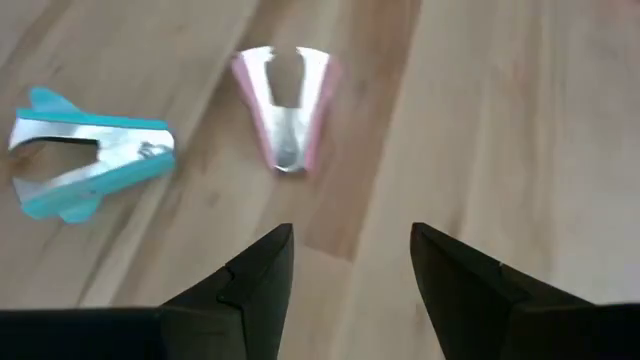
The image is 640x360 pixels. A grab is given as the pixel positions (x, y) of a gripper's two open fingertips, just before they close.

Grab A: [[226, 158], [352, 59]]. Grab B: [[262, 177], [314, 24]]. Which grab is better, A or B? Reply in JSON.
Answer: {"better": "A", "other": "slips"}

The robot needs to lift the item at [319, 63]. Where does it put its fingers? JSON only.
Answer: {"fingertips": [[231, 132], [358, 89]]}

